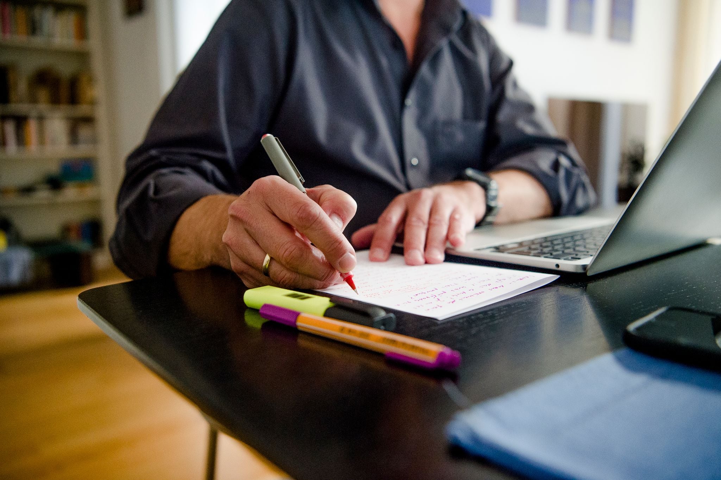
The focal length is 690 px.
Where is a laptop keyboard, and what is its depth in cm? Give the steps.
Position in the image: (559, 245)
Edges: (494, 251), (604, 238)
Size in the image = √((604 - 494)² + (251 - 238)²) = 111 px
Physical size ≈ 9.0 cm
Depth = focal length · physical size / size in the image = 690 · 9.0 / 111 = 55.9 cm
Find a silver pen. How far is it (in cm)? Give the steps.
Position in the image: (292, 179)
Edges: (266, 133), (357, 293)
Size in the image = √((357 - 266)² + (293 - 133)²) = 184 px
Physical size ≈ 13.4 cm
Depth = focal length · physical size / size in the image = 690 · 13.4 / 184 = 50.2 cm
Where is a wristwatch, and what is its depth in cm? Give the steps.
Position in the image: (489, 191)
Edges: (475, 168), (494, 219)
Size in the image = √((494 - 475)² + (219 - 168)²) = 54 px
Physical size ≈ 5.5 cm
Depth = focal length · physical size / size in the image = 690 · 5.5 / 54 = 70.3 cm
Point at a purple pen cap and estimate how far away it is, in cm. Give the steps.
Position in the image: (438, 364)
Edges: (386, 357), (460, 361)
Size in the image = √((460 - 386)² + (361 - 357)²) = 74 px
Physical size ≈ 3.6 cm
Depth = focal length · physical size / size in the image = 690 · 3.6 / 74 = 33.6 cm
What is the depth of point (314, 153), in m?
0.763
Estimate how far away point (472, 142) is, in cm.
92.1
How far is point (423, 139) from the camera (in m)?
0.869
